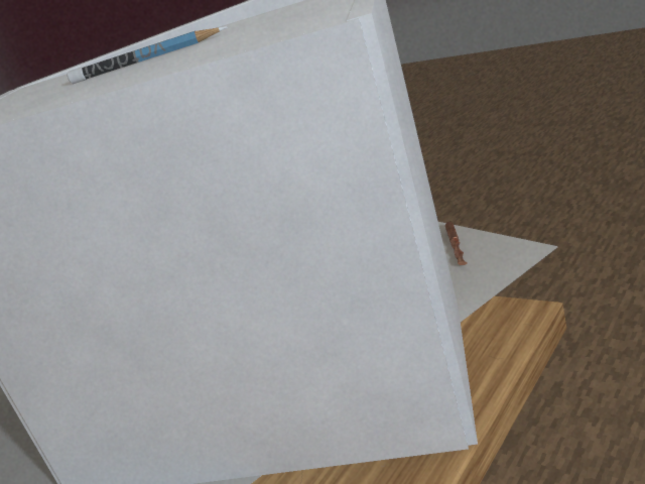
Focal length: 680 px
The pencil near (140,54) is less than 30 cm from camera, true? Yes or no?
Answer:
no
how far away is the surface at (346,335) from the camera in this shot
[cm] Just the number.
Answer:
43.8
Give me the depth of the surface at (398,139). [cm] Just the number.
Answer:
38.0
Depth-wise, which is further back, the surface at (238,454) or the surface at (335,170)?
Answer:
surface at (238,454)
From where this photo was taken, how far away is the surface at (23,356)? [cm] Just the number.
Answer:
47.4
